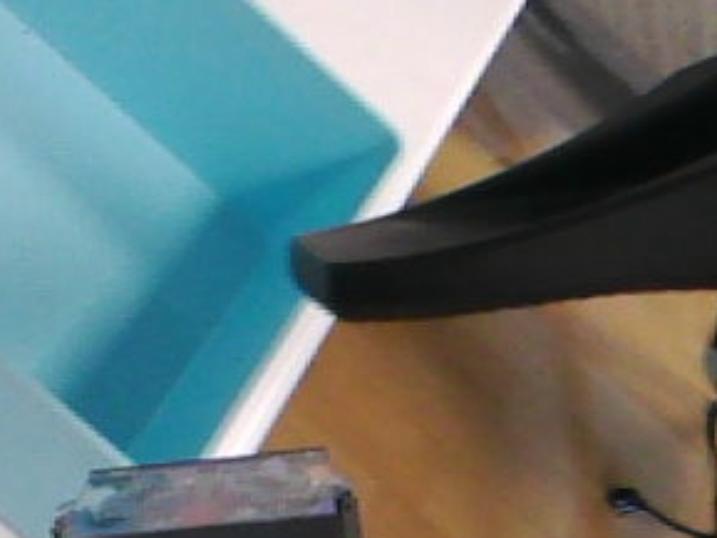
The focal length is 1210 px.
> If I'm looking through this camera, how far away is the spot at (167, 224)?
The depth is 59.4 cm.
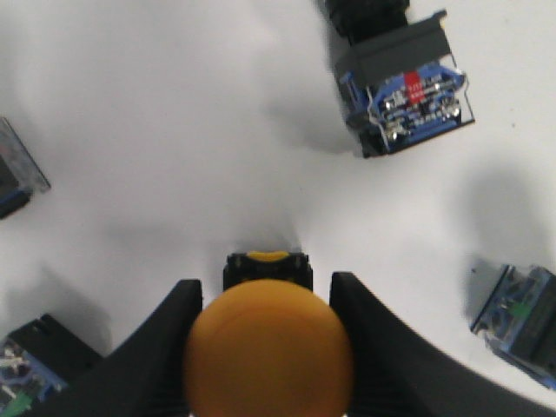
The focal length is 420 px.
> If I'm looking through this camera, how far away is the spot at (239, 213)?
The depth is 17.9 cm.
